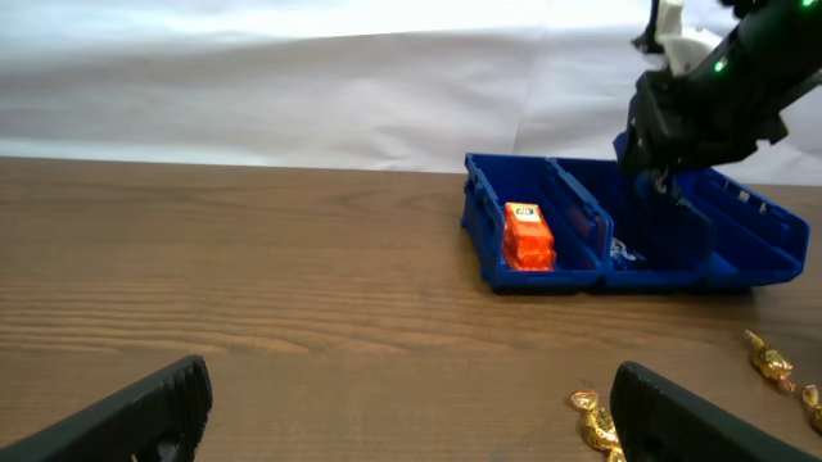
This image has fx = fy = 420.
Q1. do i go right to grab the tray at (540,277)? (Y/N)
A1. Y.

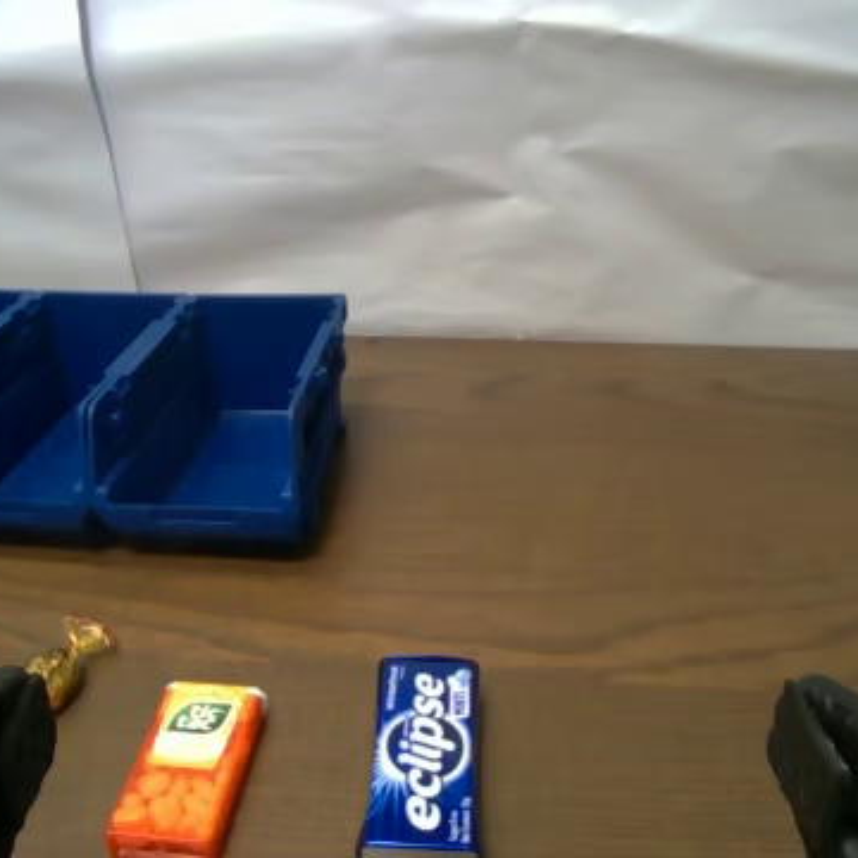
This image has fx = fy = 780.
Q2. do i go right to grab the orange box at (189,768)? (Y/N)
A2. N.

